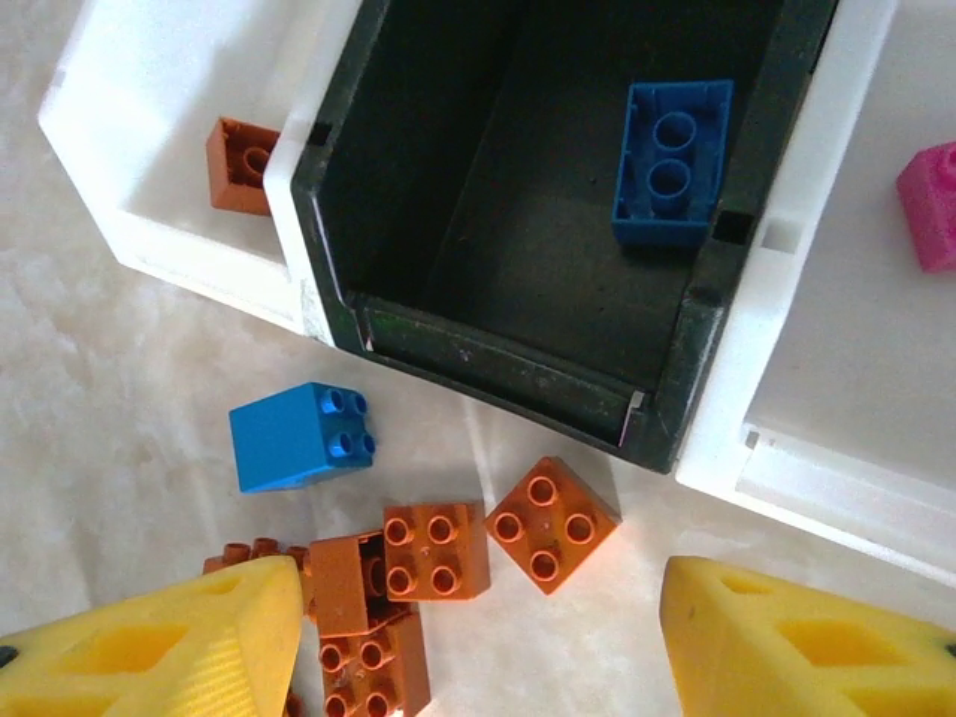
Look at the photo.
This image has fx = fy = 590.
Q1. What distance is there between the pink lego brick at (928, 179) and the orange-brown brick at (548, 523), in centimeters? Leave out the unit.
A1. 14.6

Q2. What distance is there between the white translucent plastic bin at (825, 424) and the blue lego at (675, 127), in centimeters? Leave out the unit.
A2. 10.4

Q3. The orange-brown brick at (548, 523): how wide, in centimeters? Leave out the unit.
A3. 3.3

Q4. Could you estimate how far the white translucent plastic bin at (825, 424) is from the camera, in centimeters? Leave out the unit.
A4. 17.9

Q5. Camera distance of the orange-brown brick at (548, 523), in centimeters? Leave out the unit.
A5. 18.6

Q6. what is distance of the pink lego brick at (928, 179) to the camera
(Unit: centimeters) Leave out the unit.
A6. 16.2

